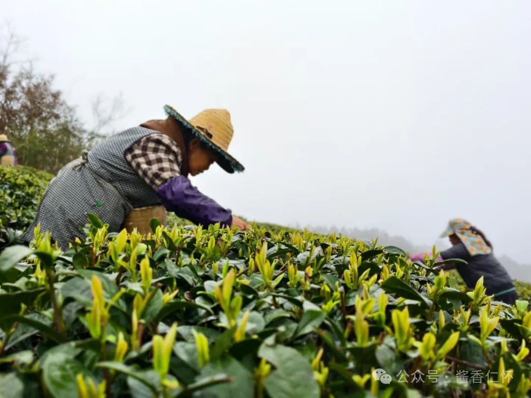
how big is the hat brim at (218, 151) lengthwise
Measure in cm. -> My estimate is 41.1cm.
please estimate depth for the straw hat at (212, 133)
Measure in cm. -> It's roughly 204.9cm from the lens.
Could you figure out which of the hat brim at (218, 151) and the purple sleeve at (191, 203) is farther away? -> The hat brim is deeper.
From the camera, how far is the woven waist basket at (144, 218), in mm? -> It's 1972mm away.
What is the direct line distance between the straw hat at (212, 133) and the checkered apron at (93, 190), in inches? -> It's about 20.1in.
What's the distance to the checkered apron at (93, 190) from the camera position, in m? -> I'd estimate 1.871m.
